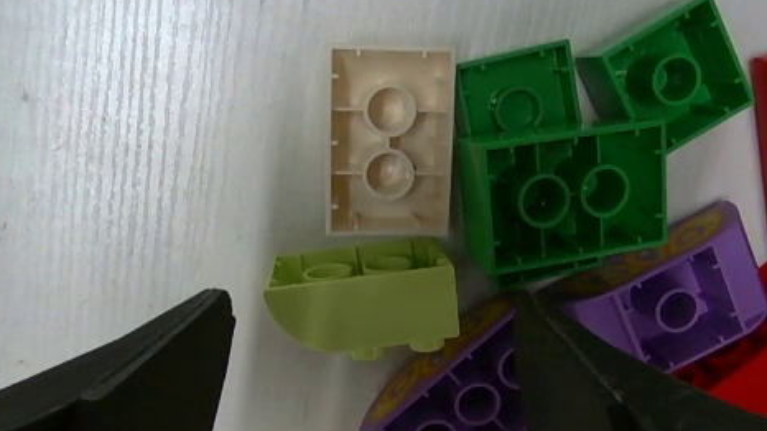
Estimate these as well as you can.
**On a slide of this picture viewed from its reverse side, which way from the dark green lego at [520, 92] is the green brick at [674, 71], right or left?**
Left.

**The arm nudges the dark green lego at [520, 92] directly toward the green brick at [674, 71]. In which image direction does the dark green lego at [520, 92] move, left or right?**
Right.

